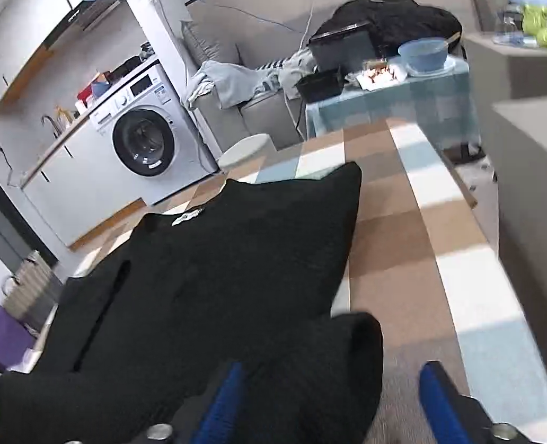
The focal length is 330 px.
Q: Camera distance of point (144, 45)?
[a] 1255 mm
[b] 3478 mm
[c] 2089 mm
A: c
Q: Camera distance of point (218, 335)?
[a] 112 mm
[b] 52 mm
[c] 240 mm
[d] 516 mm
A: c
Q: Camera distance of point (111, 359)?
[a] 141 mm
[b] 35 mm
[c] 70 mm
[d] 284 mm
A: d
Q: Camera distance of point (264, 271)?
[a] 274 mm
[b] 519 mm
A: a
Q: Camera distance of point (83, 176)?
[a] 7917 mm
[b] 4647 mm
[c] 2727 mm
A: c
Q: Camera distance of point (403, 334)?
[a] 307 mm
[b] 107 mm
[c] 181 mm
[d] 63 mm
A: c
